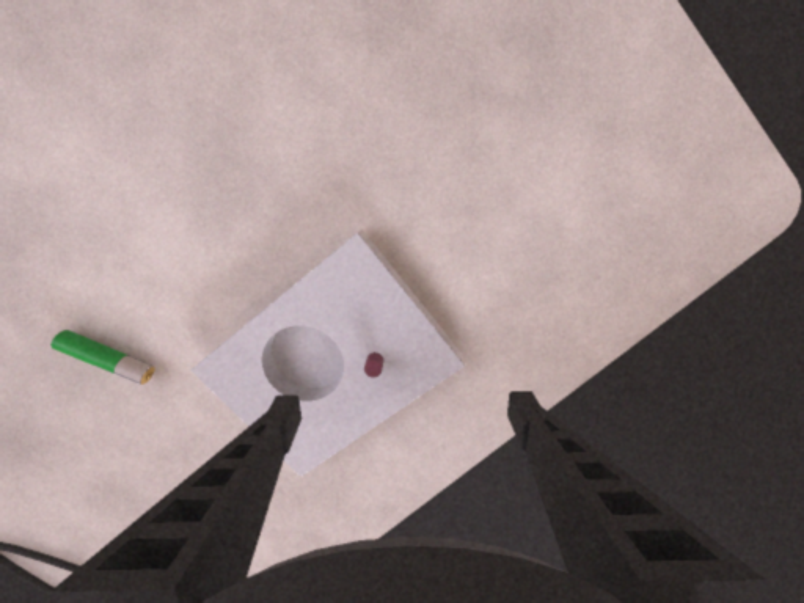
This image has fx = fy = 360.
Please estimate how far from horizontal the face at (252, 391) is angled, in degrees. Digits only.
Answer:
0
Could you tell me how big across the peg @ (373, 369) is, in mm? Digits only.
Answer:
8
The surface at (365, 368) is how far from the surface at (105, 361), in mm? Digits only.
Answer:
127
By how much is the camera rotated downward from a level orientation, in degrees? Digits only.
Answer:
74
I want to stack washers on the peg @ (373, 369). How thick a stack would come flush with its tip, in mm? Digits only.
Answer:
9
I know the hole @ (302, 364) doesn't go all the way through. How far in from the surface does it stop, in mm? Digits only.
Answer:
12
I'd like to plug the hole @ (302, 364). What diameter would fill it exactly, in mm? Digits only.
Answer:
38
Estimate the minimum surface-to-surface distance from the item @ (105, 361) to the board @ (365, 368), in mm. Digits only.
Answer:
25
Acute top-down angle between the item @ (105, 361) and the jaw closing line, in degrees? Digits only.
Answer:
27
